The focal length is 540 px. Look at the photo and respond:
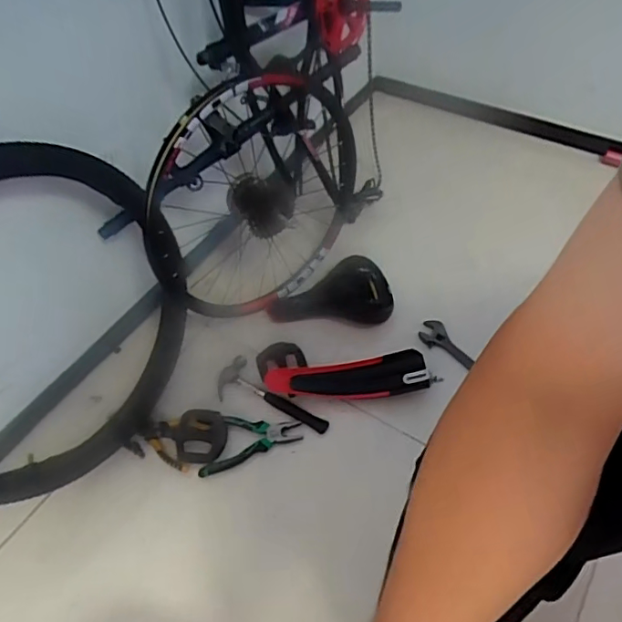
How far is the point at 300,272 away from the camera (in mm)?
1118

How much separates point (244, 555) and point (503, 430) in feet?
2.269

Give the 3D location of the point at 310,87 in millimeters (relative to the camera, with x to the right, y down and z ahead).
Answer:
(-1, -356, 858)

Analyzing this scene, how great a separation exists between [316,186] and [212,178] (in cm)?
22.9

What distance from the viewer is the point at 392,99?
1155 mm

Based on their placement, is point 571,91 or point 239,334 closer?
point 571,91

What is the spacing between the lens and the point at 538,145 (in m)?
1.080

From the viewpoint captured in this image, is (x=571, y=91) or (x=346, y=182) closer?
(x=571, y=91)

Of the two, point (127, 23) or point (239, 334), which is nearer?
point (127, 23)

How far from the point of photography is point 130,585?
820mm

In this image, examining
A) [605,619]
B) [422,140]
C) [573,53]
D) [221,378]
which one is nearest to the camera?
[605,619]

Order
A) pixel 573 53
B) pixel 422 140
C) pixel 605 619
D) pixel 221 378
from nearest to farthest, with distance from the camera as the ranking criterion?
1. pixel 605 619
2. pixel 573 53
3. pixel 221 378
4. pixel 422 140

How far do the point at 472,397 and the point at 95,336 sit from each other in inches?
29.80

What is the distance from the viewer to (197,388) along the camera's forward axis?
3.281 ft

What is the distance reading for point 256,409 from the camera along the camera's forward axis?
98.2cm

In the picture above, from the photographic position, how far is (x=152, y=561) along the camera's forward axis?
844mm

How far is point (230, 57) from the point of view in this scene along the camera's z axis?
75.7 centimetres

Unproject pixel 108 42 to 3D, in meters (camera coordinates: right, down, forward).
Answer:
(-0.327, -0.432, 0.867)

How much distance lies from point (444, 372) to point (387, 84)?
62.8 cm

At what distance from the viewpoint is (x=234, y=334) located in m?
1.047

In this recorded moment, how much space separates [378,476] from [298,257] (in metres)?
0.449

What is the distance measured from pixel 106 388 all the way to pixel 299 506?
431 millimetres

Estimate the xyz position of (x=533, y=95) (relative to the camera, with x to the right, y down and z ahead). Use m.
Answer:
(0.354, -0.343, 0.856)
